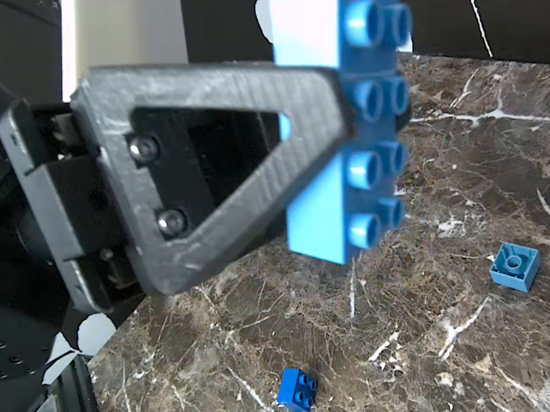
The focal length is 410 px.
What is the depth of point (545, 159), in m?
0.44
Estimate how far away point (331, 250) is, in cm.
11.3
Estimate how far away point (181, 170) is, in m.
0.12
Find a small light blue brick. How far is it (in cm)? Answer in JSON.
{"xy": [515, 265], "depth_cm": 37.4}
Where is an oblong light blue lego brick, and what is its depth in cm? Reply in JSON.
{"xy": [321, 211], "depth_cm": 11.0}
